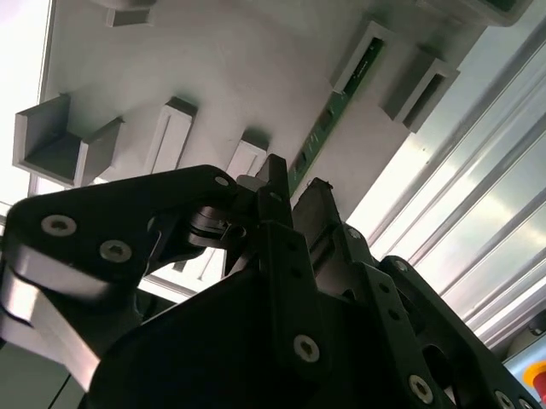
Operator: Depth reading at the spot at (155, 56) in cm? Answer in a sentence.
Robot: It's 18.6 centimeters away.
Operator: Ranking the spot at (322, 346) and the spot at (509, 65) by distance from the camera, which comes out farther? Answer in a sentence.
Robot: I'd go with the spot at (509, 65).
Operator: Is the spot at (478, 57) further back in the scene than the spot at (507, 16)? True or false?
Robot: true
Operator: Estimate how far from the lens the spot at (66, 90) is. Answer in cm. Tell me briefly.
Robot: 20.0 centimeters.
